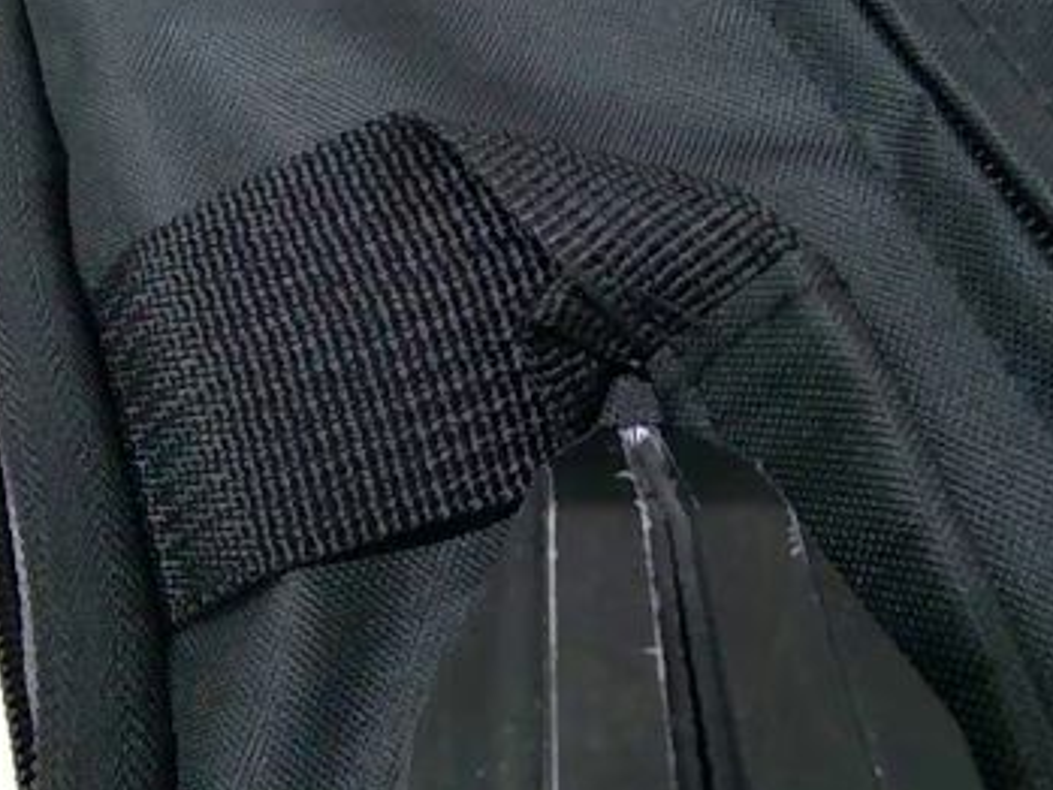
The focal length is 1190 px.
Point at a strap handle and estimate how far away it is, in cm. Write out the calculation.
Location: (384, 357)
Endpoints: (122, 428), (761, 208)
Apparent size = √((761 − 122)² + (428 − 208)²) = 676 px
Physical size ≈ 6.6 cm
Distance = focal length × physical size / apparent size = 1190 × 6.6 / 676 = 11.6 cm
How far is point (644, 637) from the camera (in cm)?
6.7
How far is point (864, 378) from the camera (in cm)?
9.7
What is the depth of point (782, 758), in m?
0.061
